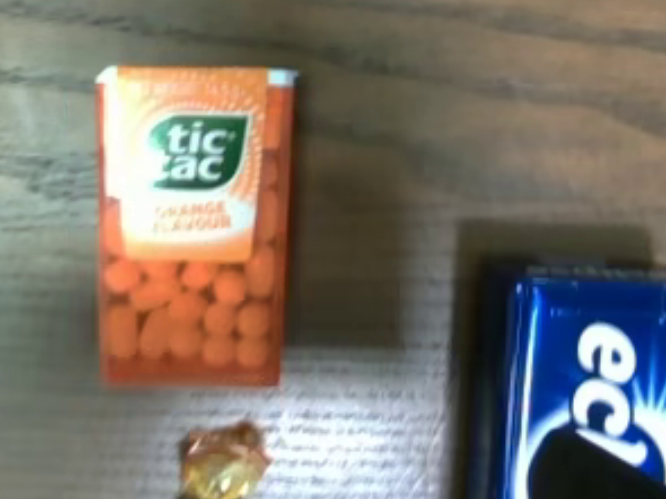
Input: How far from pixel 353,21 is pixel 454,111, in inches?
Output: 1.1 in
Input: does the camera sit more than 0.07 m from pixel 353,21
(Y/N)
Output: Y
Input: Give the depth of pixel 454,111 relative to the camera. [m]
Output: 0.161 m
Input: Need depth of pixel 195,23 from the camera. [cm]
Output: 14.8 cm
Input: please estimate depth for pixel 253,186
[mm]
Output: 142 mm
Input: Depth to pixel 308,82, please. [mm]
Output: 154 mm
